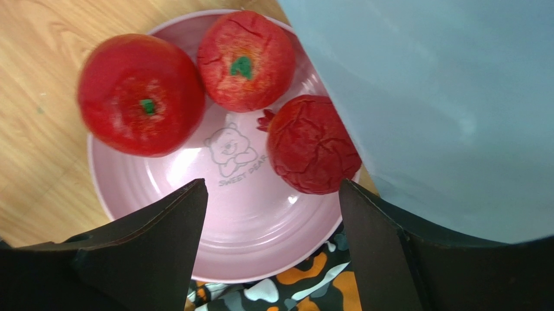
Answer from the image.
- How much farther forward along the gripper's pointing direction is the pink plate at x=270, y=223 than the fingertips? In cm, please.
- 2.1 cm.
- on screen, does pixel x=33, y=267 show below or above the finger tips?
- Below.
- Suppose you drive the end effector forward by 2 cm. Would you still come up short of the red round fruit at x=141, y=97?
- Yes.
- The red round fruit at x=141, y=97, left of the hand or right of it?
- Left.
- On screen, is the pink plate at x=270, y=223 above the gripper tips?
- No.
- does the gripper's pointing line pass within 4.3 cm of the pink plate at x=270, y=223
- No.
